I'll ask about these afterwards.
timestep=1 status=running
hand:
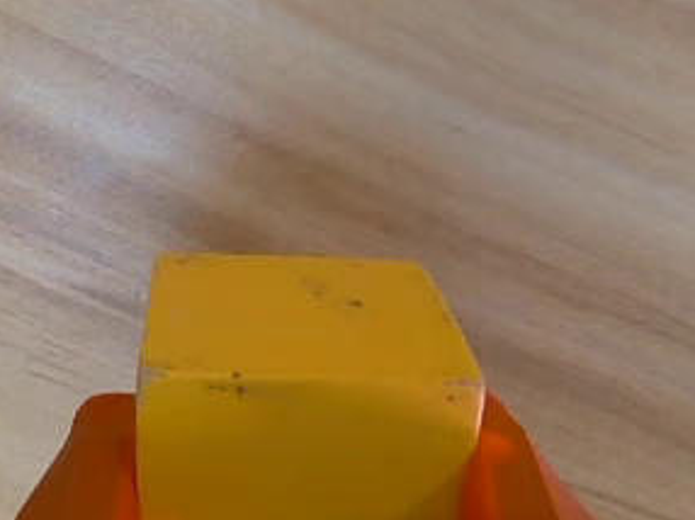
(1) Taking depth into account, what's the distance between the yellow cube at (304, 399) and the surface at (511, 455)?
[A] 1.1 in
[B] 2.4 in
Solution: A
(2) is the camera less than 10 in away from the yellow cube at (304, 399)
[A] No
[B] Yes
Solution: B
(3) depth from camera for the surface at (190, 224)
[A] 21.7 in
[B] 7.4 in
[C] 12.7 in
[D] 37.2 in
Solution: B
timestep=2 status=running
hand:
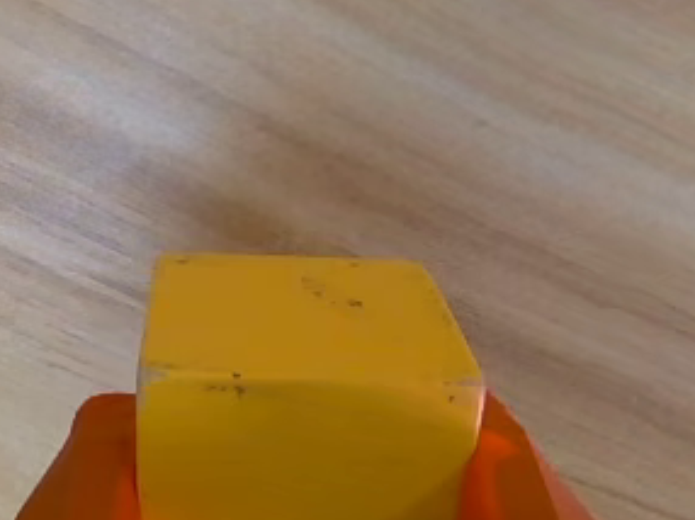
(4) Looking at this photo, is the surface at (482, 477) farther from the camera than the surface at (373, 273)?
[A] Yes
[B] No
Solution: B
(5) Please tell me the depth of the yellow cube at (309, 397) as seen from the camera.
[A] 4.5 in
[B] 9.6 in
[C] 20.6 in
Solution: A
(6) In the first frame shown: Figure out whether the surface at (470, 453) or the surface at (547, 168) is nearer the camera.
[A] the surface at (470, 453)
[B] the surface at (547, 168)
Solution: A
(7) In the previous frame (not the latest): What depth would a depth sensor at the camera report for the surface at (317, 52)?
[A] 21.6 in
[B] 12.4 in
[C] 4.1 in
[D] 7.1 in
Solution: D
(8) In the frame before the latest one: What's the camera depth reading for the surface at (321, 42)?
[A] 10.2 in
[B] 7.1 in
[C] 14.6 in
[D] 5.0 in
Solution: B
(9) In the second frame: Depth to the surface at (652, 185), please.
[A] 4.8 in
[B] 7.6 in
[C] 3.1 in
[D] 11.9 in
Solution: B
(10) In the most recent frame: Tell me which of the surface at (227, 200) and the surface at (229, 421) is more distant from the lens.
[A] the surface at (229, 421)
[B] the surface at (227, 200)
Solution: B
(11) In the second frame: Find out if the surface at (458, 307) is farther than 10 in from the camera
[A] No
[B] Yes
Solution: A
